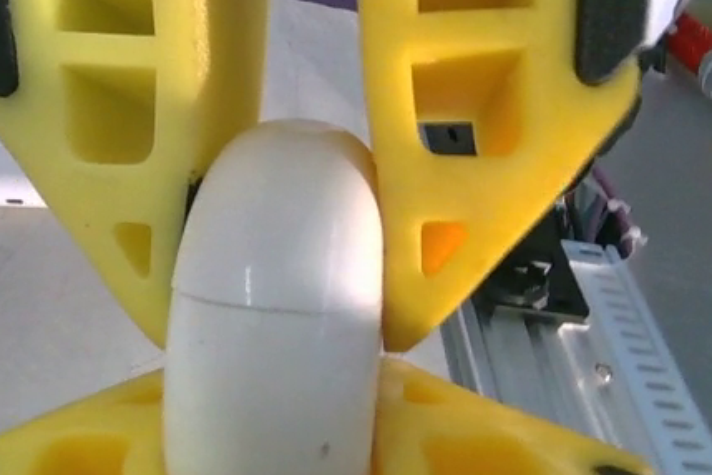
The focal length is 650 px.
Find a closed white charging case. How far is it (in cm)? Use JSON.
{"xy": [277, 319], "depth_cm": 5.7}
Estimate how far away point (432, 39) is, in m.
0.06
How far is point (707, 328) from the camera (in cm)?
40.4
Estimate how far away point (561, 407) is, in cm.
33.5
